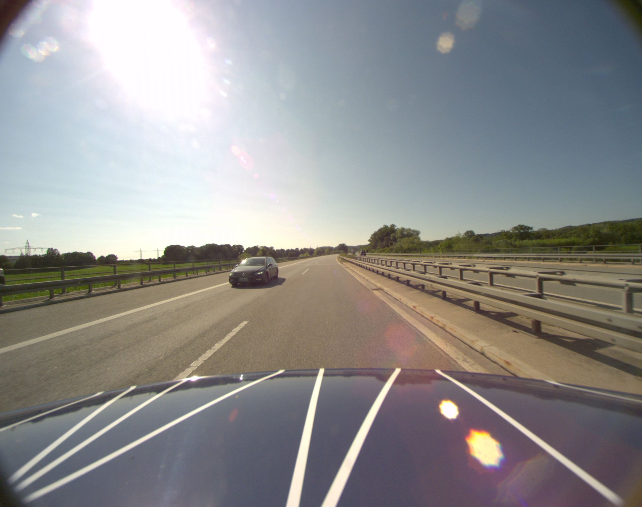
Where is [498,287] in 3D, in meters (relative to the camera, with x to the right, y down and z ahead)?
(6.01, 1.08, 7.71)

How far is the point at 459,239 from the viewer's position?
45615mm

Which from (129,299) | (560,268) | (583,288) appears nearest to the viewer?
(583,288)

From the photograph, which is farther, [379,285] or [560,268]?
[560,268]

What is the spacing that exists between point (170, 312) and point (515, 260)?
2687 centimetres

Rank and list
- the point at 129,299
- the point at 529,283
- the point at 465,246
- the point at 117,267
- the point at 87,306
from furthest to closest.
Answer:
the point at 465,246 → the point at 117,267 → the point at 129,299 → the point at 87,306 → the point at 529,283

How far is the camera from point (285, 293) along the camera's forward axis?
375 inches

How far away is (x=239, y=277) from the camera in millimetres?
11073

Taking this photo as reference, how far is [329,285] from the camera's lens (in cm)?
1143

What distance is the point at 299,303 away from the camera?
24.9ft

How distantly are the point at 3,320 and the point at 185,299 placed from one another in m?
4.40

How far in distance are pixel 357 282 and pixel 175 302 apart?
851cm

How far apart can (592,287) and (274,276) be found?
12.5 m

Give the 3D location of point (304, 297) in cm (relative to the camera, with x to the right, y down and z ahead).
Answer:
(-70, 159, 868)

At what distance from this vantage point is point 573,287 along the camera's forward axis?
3.80m

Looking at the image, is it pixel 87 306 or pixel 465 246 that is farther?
pixel 465 246

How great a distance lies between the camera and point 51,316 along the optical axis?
259 inches

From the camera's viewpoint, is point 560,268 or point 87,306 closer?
point 87,306

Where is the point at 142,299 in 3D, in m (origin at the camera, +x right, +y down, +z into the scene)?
(-7.07, 1.72, 8.84)

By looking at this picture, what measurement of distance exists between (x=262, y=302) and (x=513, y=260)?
24410 millimetres

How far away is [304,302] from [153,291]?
316 inches

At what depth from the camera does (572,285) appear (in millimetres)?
4210

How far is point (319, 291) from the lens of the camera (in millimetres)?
9955
